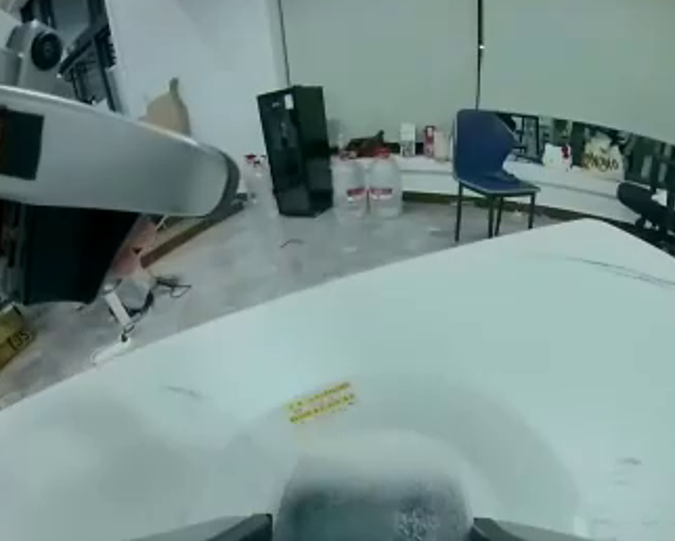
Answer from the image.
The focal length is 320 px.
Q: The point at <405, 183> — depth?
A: 3.05m
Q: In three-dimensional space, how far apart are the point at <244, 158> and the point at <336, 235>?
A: 1.76m
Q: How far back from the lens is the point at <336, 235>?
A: 2.66m
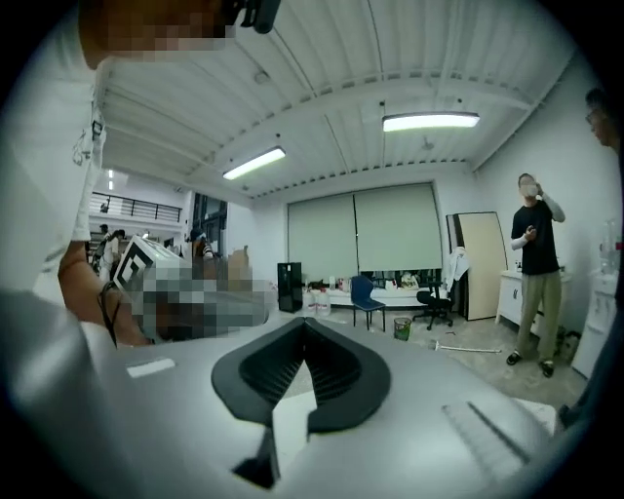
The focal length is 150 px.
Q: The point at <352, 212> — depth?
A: 3.34m
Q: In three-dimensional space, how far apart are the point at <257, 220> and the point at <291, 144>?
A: 2.65m
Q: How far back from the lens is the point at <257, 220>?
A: 4.28m
